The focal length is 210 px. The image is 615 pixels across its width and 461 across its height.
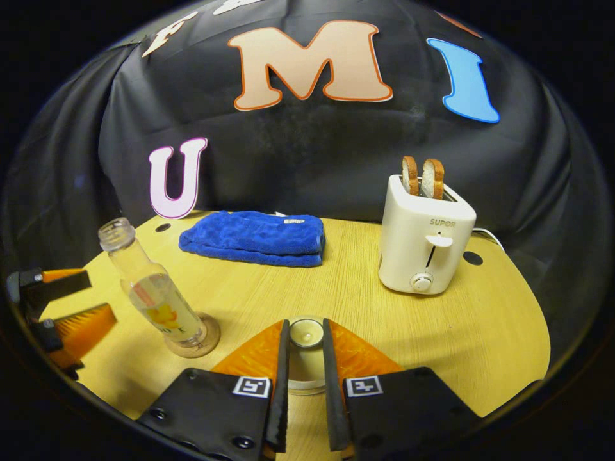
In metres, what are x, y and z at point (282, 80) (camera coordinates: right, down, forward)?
(-0.056, -0.391, 0.351)

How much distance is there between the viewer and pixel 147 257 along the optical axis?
0.153 metres

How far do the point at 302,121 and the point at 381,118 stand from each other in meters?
0.183

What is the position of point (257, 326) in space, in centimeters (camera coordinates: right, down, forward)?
(-7.0, 15.0, 24.9)

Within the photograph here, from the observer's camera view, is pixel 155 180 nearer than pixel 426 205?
No

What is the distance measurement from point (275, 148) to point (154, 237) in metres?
0.457

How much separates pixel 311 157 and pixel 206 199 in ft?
1.275

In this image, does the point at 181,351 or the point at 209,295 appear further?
the point at 209,295

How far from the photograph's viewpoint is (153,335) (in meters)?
0.210

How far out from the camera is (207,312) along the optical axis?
268mm

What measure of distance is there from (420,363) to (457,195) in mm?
295

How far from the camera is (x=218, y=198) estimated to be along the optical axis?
61.4 centimetres

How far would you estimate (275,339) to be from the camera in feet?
0.367

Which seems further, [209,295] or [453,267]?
[209,295]

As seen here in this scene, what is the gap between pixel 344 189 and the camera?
0.498 m

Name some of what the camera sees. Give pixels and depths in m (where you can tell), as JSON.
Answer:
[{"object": "water bottle", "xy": [152, 294]}, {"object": "coaster", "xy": [204, 346], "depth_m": 0.201}, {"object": "teacup lid", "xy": [306, 333], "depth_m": 0.128}]

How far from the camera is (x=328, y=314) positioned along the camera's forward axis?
0.882 ft

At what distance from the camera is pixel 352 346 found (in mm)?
103
